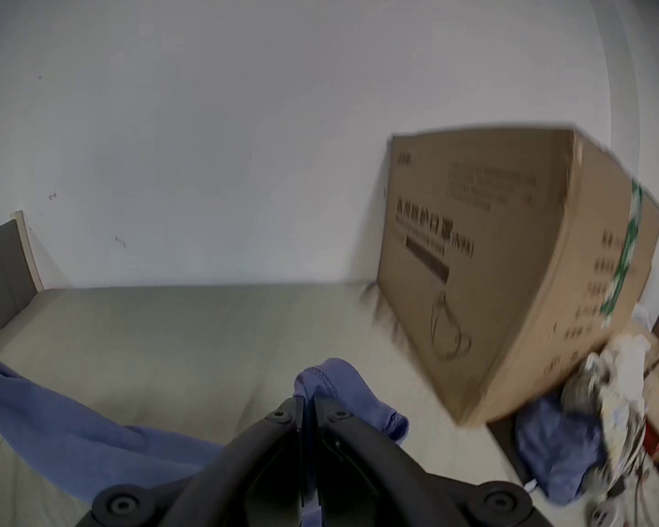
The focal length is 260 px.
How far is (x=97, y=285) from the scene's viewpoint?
0.76 metres

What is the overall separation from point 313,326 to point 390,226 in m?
0.38

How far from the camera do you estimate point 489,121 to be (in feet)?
2.42

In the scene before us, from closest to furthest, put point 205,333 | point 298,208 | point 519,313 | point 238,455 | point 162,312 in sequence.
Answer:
point 238,455 → point 519,313 → point 205,333 → point 162,312 → point 298,208

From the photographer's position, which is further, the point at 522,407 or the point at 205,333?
the point at 205,333

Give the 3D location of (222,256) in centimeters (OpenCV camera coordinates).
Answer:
(-35.3, -2.8, 81.1)

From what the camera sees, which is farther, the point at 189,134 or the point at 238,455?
the point at 189,134

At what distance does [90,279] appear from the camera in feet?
2.45

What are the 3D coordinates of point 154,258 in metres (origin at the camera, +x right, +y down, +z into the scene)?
(-0.604, -0.027, 0.773)

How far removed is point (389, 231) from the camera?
2.563 feet

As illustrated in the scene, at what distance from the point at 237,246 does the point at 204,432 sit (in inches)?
23.19

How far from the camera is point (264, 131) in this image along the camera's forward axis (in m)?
0.69

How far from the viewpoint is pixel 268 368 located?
489 millimetres

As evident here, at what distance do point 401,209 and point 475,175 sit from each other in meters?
0.32

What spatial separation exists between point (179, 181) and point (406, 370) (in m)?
0.81

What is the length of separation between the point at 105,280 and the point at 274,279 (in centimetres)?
68.7

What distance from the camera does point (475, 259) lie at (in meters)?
0.39

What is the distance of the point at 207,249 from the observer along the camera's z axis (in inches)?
31.28

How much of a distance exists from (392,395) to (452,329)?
0.17 m

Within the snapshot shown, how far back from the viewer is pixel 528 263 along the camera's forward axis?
274mm

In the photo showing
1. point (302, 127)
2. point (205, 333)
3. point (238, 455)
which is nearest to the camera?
point (238, 455)

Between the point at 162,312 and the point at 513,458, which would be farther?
the point at 162,312

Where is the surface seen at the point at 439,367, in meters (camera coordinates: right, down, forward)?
(0.224, 0.205, 0.469)
